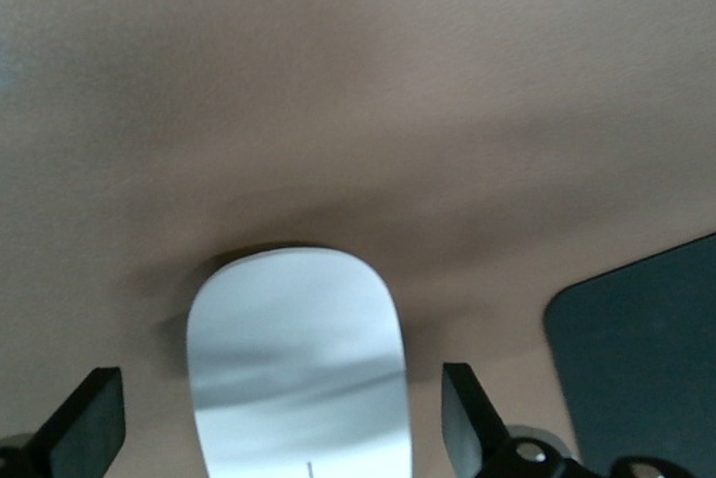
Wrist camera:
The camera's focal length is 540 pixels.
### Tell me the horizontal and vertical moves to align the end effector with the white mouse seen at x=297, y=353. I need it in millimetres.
right: 4 millimetres and up: 14 millimetres

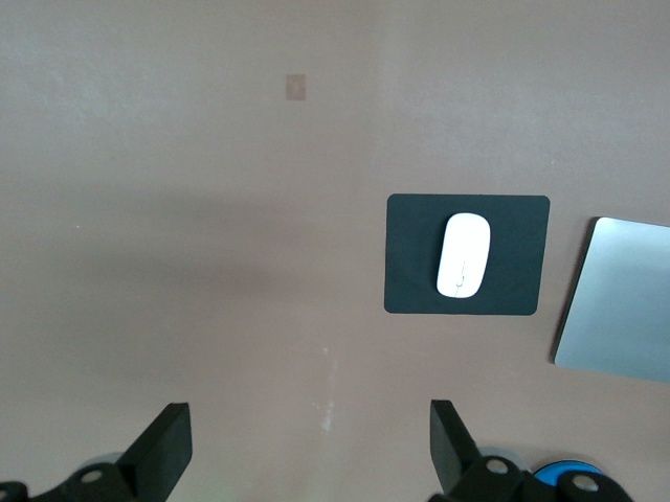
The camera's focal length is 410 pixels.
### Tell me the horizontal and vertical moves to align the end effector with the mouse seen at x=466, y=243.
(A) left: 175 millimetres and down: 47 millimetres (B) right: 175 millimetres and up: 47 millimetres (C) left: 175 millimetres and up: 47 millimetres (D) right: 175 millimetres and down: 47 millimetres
B

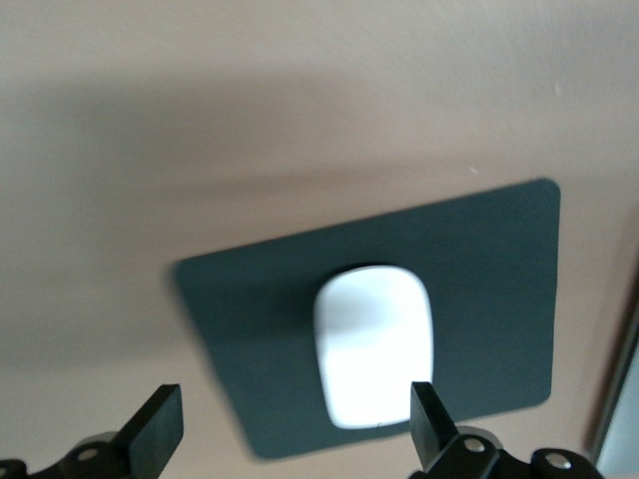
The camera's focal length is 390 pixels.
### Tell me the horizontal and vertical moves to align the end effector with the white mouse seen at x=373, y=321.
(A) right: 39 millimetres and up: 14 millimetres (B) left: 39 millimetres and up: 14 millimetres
A

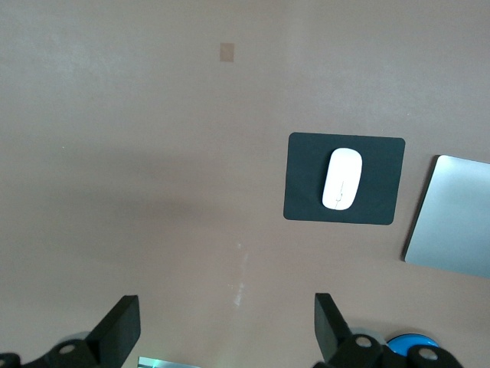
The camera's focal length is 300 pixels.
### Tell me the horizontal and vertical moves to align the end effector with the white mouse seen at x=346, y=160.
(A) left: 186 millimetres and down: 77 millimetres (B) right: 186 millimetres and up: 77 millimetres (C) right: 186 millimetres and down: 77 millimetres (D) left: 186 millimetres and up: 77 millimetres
B

